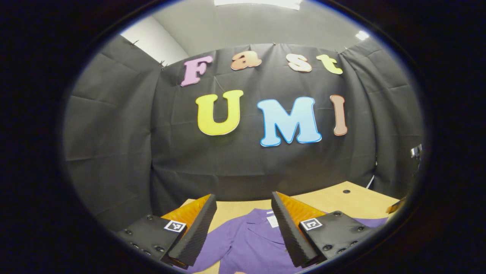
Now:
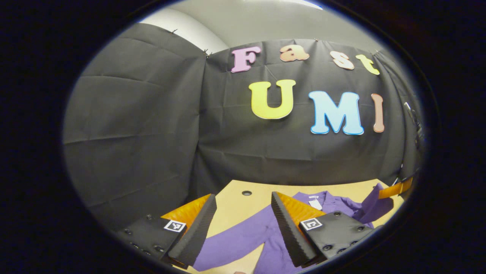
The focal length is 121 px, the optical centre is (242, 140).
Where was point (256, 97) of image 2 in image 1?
[202, 113]
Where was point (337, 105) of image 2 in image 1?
[289, 113]
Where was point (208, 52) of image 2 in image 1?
[164, 64]
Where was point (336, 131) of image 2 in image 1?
[289, 141]
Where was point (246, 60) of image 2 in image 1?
[197, 71]
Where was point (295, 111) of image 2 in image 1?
[243, 124]
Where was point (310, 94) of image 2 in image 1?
[259, 104]
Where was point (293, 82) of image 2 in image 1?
[240, 92]
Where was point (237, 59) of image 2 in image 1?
[188, 72]
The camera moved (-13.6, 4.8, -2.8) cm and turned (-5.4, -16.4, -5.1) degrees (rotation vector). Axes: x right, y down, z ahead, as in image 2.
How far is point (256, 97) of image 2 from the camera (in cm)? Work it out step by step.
Same point in image 1: (202, 113)
Lens distortion: too large to triangulate
Depth by eye ≈ 89.2 cm
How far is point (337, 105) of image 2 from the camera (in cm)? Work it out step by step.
Same point in image 1: (289, 113)
Lens distortion: too large to triangulate
Depth by eye ≈ 63.6 cm
